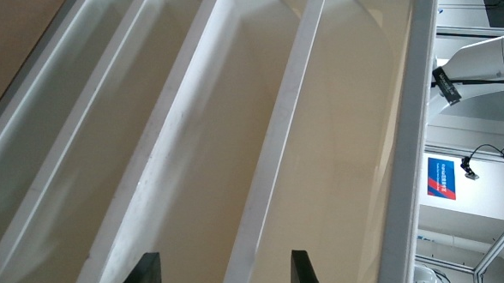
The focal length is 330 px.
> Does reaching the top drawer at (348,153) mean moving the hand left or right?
right
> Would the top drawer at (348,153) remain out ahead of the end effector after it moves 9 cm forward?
No
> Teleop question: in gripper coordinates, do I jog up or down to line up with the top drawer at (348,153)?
Up
